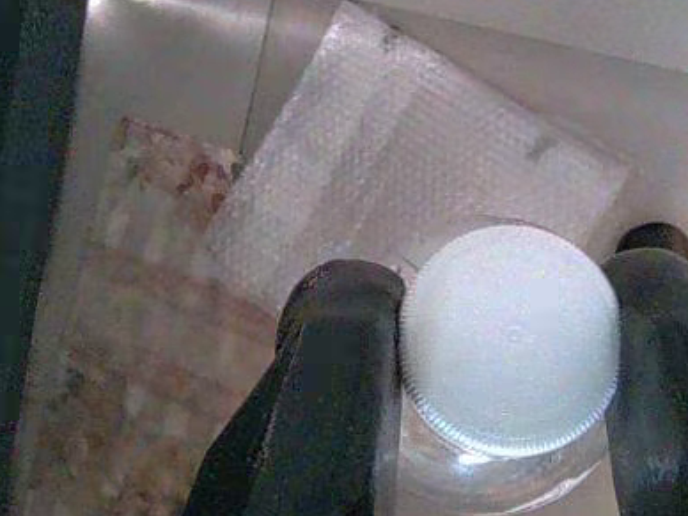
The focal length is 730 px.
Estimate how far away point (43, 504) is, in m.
0.812
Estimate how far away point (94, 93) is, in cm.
74.7
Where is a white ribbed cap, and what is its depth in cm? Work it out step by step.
Location: (509, 312)
Edge pixels: (509, 226), (509, 456)
Size in the image = 456 - 226 = 230 px
Actual size ≈ 2.9 cm
Depth = focal length × actual size / size in the image = 730 × 2.9 / 230 = 9.2 cm
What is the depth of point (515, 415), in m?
0.084
